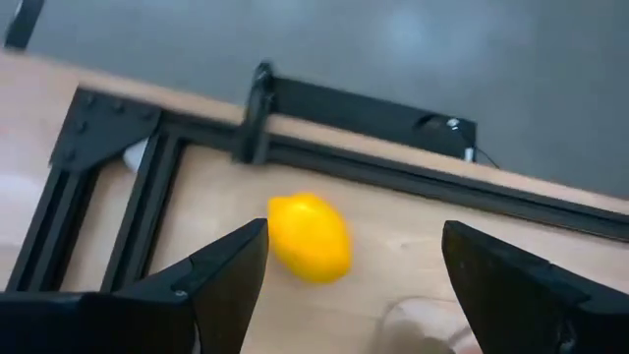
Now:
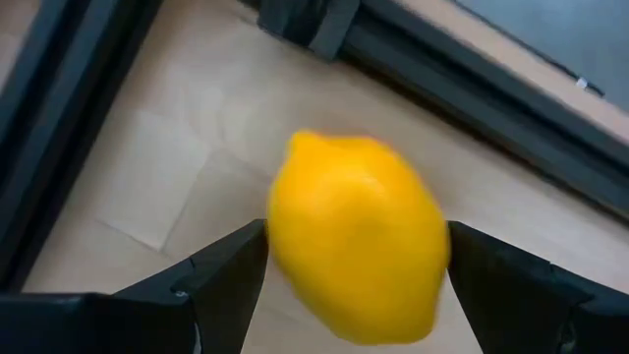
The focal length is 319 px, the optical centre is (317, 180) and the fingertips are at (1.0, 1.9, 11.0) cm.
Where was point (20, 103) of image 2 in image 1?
[130, 224]
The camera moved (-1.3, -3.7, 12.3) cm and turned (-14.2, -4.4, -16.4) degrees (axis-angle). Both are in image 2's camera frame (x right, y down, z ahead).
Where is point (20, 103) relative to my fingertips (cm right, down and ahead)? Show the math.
In image 1: (130, 224)
Lens distortion: small
Corrected for the turn = (130, 224) rotated by (14.2, 4.4, 16.4) degrees = (165, 95)
Parallax in x = 165 - 20 = 145 px
Pixels from centre = 165 - 317 = -152 px
Depth = (focal length * move right - pixels from centre * move ahead) / parallax = (319 * (-1.3) - (-152) * 12.3) / 145 = (-414.7 - (-1869.6)) / 145 = 1454.9 / 145 = 10.0 cm
Right of the camera = (x - centre x) * depth / focal length = (20 - 317) * 10.0 / 319 = -9.3 cm
Down from the camera = (y - centre y) * depth / focal length = (103 - 180) * 10.0 / 319 = -2.4 cm
From the fingertips = (right, down, depth) - fingertips = (-9.3, -2.4, 10.0) - (1.0, 1.9, 11.0) = (-10.3, -4.3, -1.0) cm
Would the fingertips close on that exact spot? no
